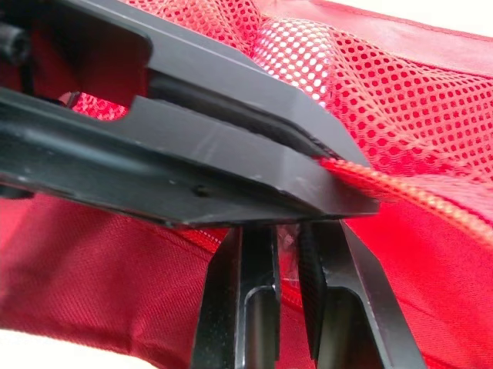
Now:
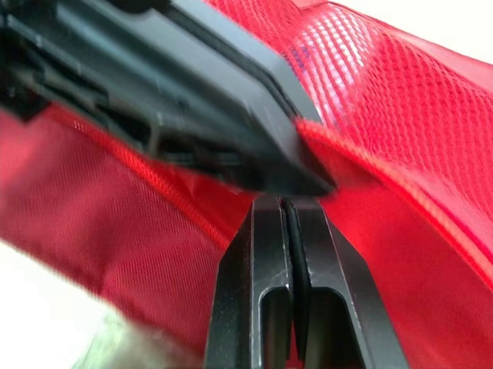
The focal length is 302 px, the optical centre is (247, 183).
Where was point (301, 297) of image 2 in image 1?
on the gripper
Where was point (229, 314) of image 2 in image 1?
on the gripper
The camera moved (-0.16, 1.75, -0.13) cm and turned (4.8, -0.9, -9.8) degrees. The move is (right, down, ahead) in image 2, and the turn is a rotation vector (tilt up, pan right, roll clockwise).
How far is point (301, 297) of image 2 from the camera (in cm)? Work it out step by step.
Same point in image 1: it moves with the camera, so can't triangulate
Depth by eye ≈ 6.1 cm
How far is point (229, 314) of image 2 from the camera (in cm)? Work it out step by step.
Same point in image 1: it moves with the camera, so can't triangulate
Depth by eye ≈ 5.4 cm
